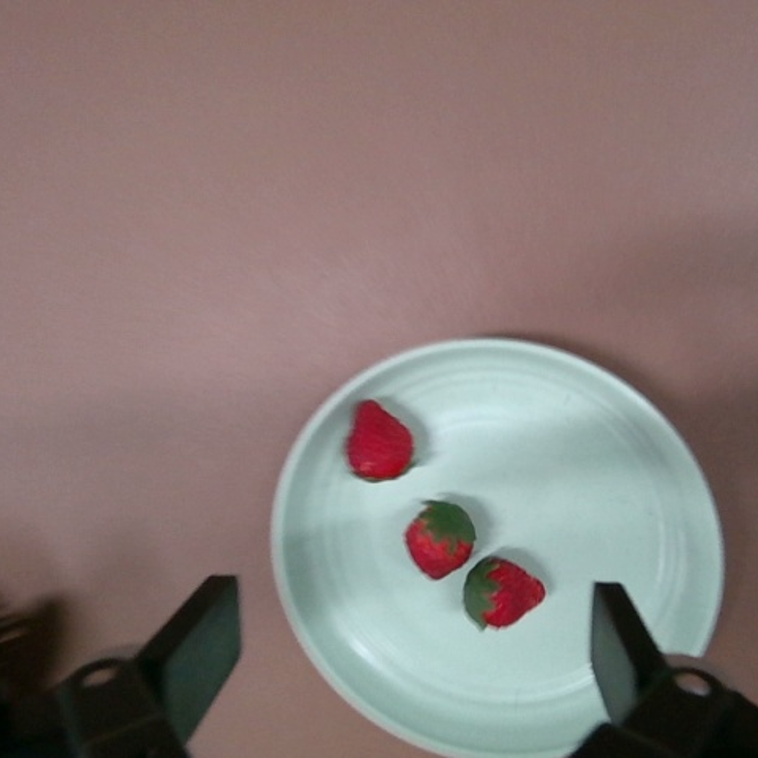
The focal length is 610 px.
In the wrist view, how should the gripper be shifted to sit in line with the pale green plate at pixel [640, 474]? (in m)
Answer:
0.092 meters to the right and 0.014 meters up
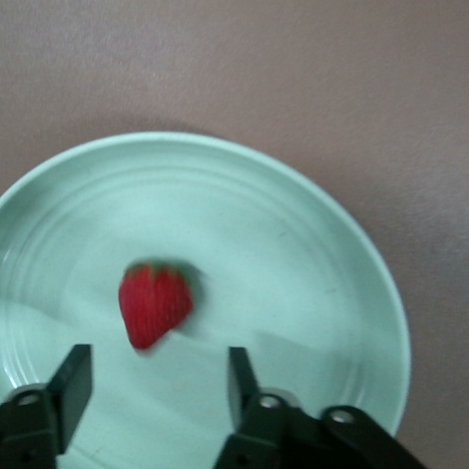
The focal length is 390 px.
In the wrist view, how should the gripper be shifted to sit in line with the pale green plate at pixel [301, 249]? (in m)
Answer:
0.061 meters to the right and 0.055 meters up
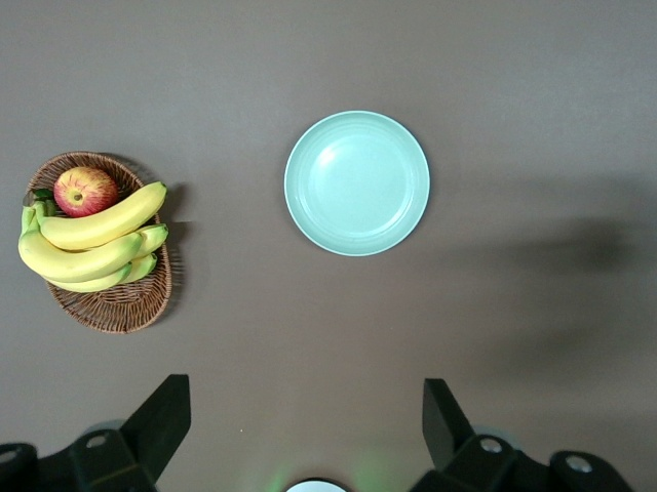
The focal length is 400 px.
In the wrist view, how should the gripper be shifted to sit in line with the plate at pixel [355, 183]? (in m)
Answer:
0.044 meters to the right and 0.121 meters up
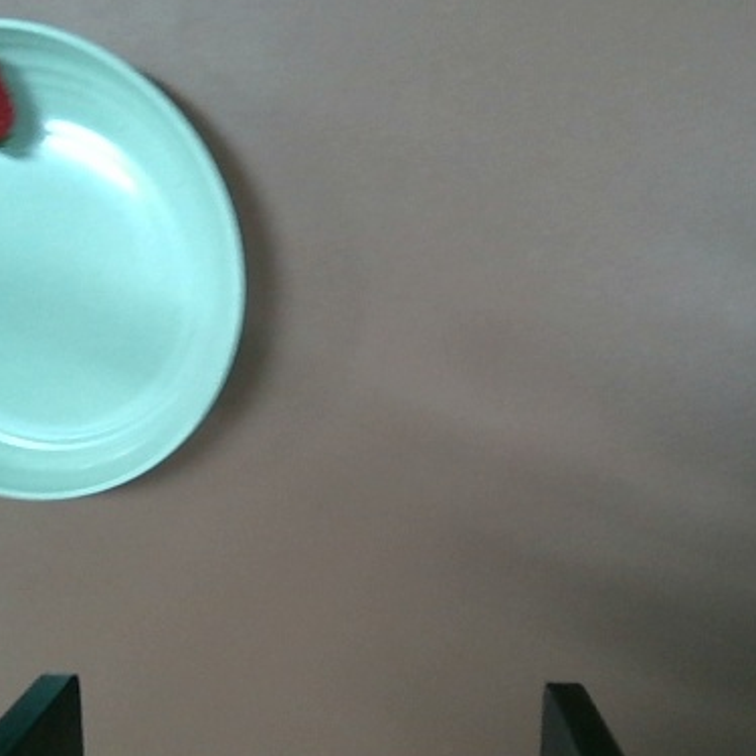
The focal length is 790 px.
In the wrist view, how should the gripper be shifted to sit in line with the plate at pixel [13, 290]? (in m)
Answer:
0.148 meters to the left and 0.108 meters up
